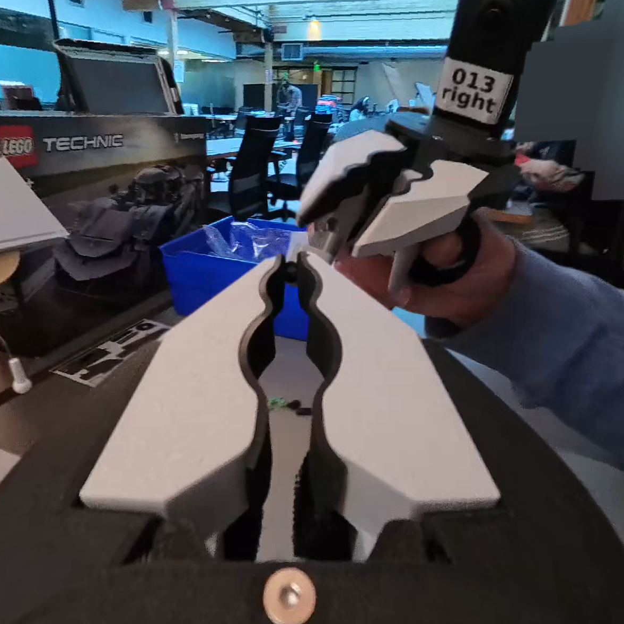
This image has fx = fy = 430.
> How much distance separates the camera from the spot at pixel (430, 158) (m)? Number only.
0.234
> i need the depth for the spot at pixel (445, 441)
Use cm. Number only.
7.4
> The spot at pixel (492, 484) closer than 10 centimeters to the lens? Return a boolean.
true
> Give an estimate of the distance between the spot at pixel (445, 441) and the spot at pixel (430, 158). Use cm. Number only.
19.6
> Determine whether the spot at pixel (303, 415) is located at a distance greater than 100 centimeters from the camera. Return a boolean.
false
